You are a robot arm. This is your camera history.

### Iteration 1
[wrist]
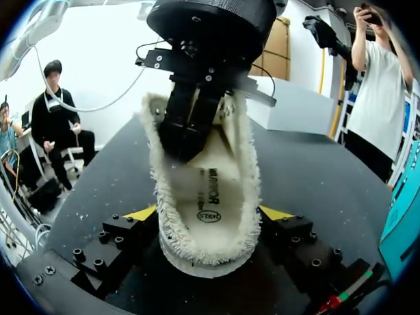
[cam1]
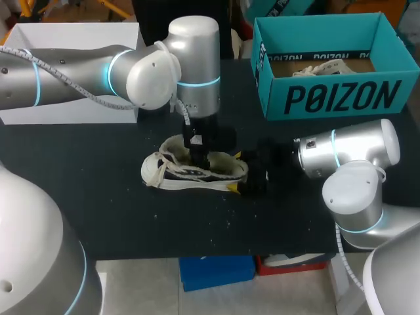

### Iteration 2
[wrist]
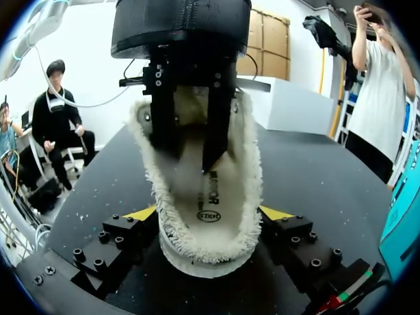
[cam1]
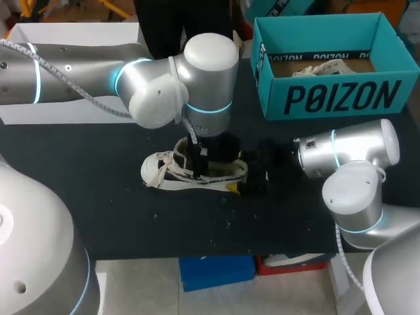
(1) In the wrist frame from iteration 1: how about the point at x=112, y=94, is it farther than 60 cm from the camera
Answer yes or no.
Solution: yes
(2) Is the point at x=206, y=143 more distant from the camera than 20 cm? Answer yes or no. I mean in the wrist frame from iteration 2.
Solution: no
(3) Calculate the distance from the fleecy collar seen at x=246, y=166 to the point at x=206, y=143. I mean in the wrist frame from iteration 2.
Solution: I'd say 4.9 cm.
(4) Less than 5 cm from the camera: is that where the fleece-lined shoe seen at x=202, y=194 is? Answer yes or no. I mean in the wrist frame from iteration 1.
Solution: no
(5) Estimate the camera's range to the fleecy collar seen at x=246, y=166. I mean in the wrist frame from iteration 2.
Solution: About 10.0 cm.
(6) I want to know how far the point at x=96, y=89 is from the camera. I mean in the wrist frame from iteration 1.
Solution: Somewhere near 113.3 cm.
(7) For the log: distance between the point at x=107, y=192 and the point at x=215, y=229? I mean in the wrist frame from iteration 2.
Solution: ~13.5 cm
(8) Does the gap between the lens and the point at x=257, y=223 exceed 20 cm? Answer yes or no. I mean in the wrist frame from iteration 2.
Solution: no
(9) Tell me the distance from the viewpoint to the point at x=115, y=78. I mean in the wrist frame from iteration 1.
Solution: Roughly 114.4 cm.
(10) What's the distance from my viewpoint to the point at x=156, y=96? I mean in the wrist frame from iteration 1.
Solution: Somewhere near 12.2 cm.
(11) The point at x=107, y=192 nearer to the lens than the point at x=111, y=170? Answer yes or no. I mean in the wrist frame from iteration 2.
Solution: yes
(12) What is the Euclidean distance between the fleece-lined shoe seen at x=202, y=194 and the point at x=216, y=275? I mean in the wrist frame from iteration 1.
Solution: I get 7.1 cm.
